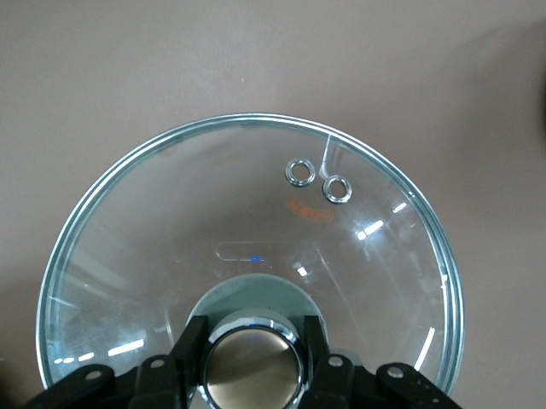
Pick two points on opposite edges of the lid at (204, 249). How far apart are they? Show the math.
Physical size: about 22.0 cm
Edge pixels: (53, 247), (452, 254)
Size in pixels = sqrt((452 - 53)^2 + (254 - 247)^2) = 399 px
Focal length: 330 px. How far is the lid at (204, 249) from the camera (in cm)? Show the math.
Depth = focal length * physical size / size in pixels = 330 * 22.0 / 399 = 18.2 cm
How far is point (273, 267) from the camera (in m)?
0.217
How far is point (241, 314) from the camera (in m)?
0.140
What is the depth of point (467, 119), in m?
0.377
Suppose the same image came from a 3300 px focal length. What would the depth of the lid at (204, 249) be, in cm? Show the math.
Depth = focal length * physical size / size in pixels = 3300 * 22.0 / 399 = 182.0 cm
